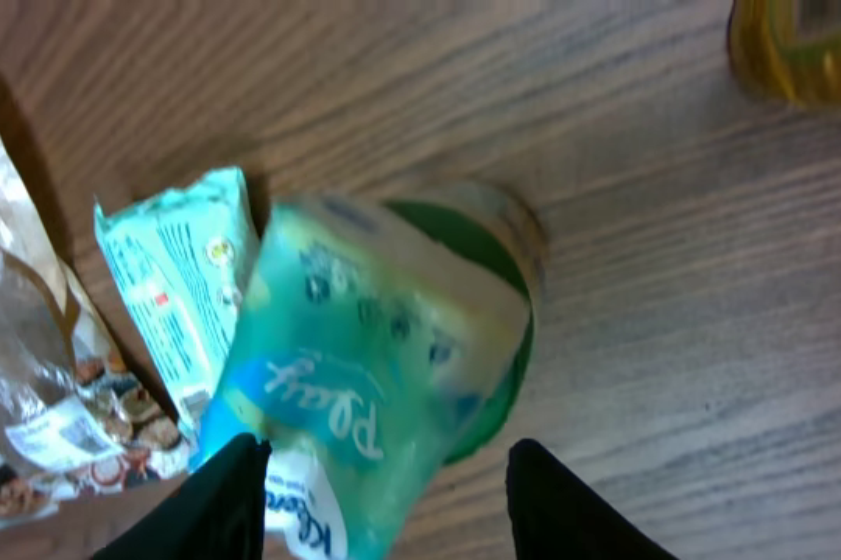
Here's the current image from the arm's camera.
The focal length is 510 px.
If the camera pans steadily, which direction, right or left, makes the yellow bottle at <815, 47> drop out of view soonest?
Left.
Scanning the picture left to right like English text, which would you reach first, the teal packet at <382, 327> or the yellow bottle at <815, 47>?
The teal packet.
